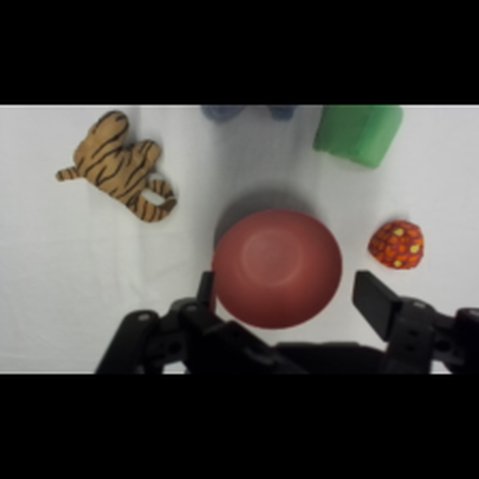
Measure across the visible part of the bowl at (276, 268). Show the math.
True size ≈ 17.3 cm
Opposite edges: (214, 269), (341, 269)
Size in the image = 341 - 214 = 127 px
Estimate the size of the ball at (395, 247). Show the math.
True size ≈ 6.6 cm
Opposite edges: (395, 221), (395, 268)
Size in the image = 268 - 221 = 47 px
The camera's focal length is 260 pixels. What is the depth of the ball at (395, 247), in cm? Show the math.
Depth = focal length * true size / size in the image = 260 * 6.6 / 47 = 36.5 cm
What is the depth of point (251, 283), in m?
0.407
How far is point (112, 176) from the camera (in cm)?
29.9
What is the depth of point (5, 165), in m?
0.360
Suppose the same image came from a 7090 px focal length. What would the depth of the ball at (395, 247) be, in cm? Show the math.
Depth = focal length * true size / size in the image = 7090 * 6.6 / 47 = 995.6 cm
